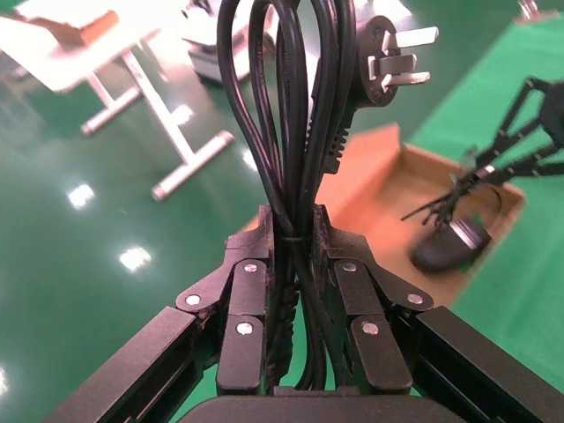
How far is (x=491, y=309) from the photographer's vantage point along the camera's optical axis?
45.4cm

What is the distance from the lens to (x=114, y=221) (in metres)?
1.744

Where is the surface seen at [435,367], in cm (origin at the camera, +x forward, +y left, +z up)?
(9.9, -3.9, -4.0)

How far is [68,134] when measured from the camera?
2256 mm

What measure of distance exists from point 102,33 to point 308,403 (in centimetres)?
149.2

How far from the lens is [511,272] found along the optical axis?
0.473 meters

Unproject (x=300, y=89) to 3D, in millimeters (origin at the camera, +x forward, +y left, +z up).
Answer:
(133, -6, 42)

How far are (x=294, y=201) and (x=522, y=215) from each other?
1.582ft

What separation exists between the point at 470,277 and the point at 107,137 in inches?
83.38

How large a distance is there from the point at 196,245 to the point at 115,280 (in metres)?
0.357

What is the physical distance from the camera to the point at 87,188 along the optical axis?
6.310 feet

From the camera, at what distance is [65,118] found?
237.5 cm

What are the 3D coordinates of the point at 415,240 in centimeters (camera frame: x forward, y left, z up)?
(52.9, -18.2, -3.9)

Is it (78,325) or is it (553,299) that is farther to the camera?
(78,325)

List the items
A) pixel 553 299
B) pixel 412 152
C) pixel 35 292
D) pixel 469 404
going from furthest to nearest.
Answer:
pixel 35 292
pixel 412 152
pixel 553 299
pixel 469 404

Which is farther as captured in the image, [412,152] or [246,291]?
[412,152]

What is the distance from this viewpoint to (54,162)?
2.111 metres

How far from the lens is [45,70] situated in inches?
47.51

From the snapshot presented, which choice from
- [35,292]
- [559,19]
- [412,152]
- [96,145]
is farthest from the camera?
[96,145]

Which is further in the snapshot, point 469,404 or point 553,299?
point 553,299

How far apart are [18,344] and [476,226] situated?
5.349 feet

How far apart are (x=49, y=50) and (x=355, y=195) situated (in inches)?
51.30

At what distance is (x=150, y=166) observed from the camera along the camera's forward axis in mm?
1892
